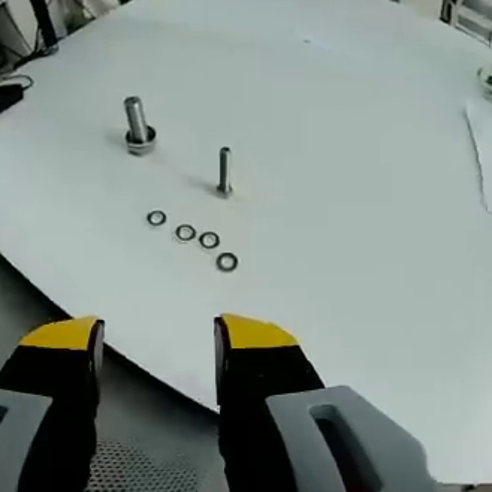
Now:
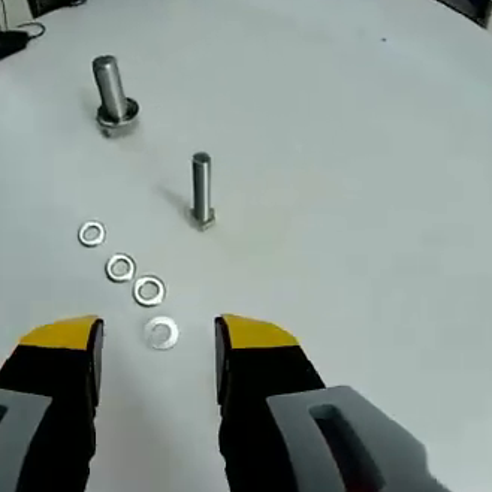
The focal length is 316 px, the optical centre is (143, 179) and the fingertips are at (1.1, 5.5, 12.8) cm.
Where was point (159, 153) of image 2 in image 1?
[179, 159]
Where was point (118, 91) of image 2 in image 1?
[142, 122]
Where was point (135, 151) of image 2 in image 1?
[161, 161]
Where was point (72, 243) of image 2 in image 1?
[144, 226]
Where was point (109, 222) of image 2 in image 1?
[165, 207]
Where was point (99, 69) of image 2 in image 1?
[129, 108]
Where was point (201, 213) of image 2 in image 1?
[225, 189]
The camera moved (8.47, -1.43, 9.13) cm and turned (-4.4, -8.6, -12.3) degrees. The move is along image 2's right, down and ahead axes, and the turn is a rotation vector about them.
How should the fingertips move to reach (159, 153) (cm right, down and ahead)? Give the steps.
Same point in image 1: (179, 159)
Lens distortion: small
Corrected for the turn = (179, 159) rotated by (4.4, 8.6, 12.3) degrees = (235, 147)
Shift in x = 235 − 159 = 76 px
Pixels from centre = 235 − 143 = 92 px
Depth = (focal length × move right − pixels from centre × move ahead) / shift = (316 × 8.47 − 92 × 9.13) / 76 = (2676.52 − 839.96) / 76 = 1836.56 / 76 = 24.2 cm
Right of the camera = (x − centre x) × depth / focal length = (159 − 143) × 24.2 / 316 = 1.2 cm
Down from the camera = (y − centre y) × depth / focal length = (153 − 179) × 24.2 / 316 = -2.0 cm
Offset = (right, down, depth) − fingertips = (1.2, -2.0, 24.2) − (1.1, 5.5, 12.8) = (0.1, -7.5, 11.4) cm
If I closed now, would that point be between the fingertips? no
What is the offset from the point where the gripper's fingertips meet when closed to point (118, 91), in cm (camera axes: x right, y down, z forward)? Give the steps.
Same point in image 1: (142, 122)
Lens distortion: small
Corrected for the turn = (142, 122) rotated by (4.4, 8.6, 12.3) degrees = (205, 102)
Shift in x = 205 − 118 = 87 px
Pixels from centre = 205 − 143 = 62 px
Depth = (focal length × move right − pixels from centre × move ahead) / shift = (316 × 8.47 − 62 × 9.13) / 87 = (2676.52 − 566.06) / 87 = 2110.46 / 87 = 24.3 cm
Right of the camera ≈ -2.0 cm
Down from the camera ≈ -6.9 cm
Offset = (right, down, depth) − fingertips = (-2.0, -6.9, 24.3) − (1.1, 5.5, 12.8) = (-3.1, -12.4, 11.5) cm
If I closed now, would that point be between the fingertips? no
